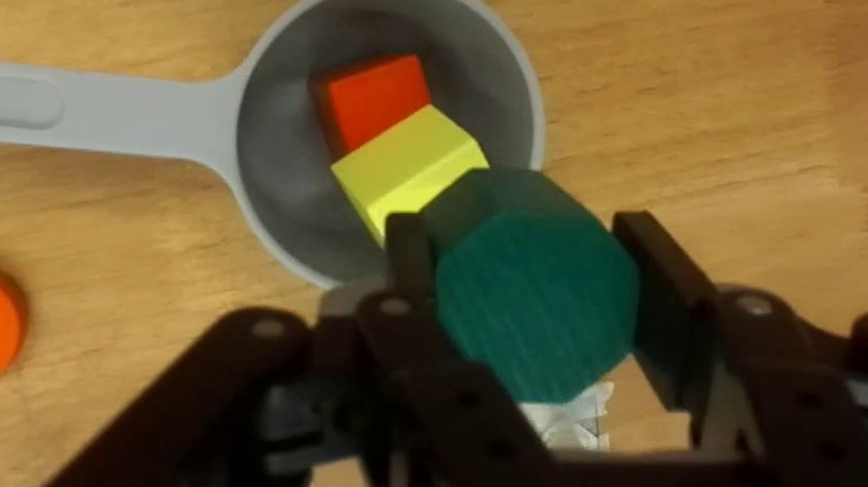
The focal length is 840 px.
The actual length of the orange-red block at (x=377, y=99) is close to 3 centimetres.
The orange-red block at (x=377, y=99) is roughly 2 centimetres across.
From the viewpoint of this photo, the orange-red block at (x=377, y=99) is 24 centimetres away.
Going straight from the orange-red block at (x=377, y=99) to the green block at (x=535, y=315) covers 10 centimetres.
Between the yellow block at (x=412, y=164) and the green block at (x=535, y=315), the lens is nearest to the green block.
